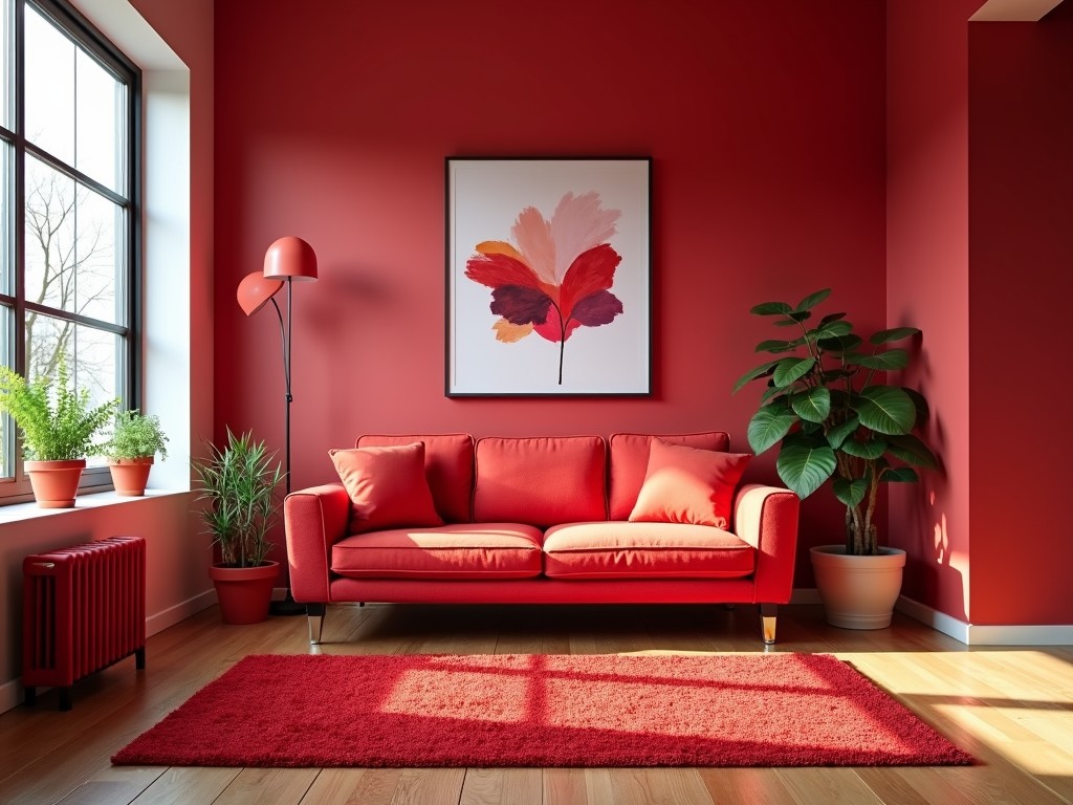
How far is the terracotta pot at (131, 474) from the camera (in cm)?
393.6
